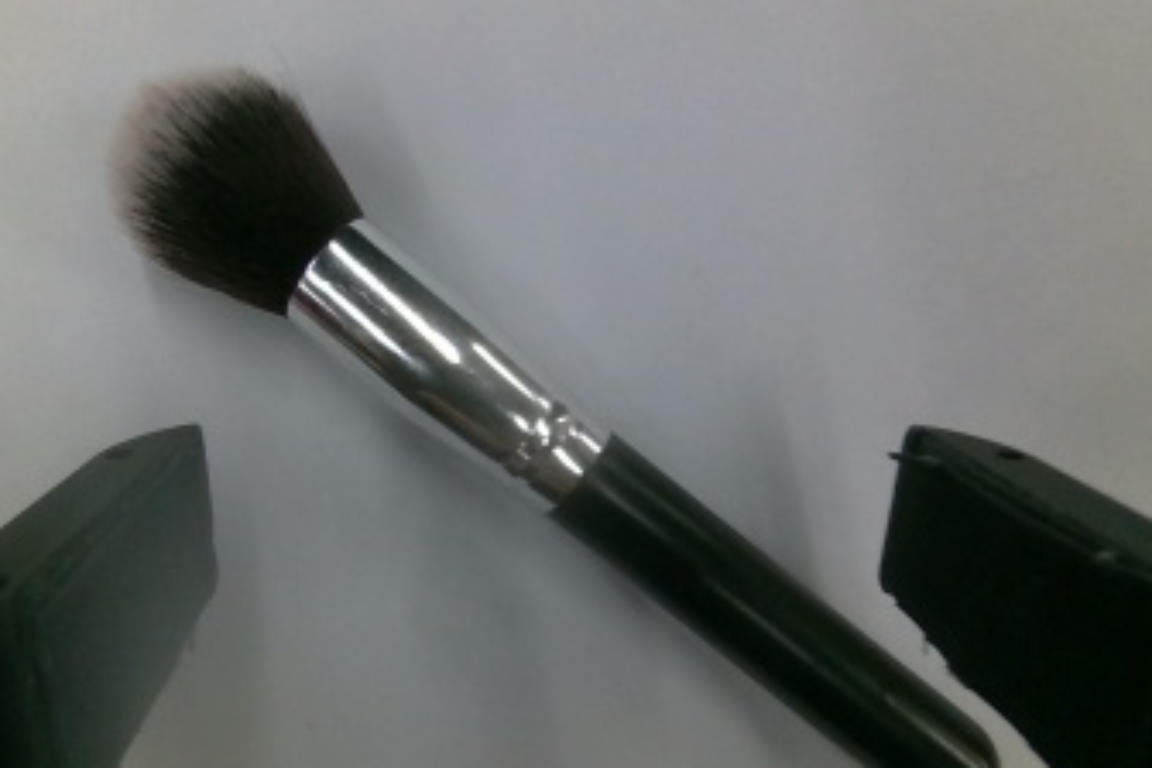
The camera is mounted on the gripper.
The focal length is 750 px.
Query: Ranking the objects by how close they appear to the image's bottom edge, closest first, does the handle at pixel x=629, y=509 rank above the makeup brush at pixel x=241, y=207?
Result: Yes.
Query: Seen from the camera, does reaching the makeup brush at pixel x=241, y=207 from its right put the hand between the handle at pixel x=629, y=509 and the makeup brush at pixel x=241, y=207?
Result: Yes.
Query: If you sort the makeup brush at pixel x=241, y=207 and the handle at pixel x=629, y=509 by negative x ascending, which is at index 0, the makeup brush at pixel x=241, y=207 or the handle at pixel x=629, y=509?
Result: The handle.
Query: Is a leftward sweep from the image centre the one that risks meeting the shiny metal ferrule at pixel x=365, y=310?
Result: Yes.
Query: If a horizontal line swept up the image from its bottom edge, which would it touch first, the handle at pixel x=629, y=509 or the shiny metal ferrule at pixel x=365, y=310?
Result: The handle.
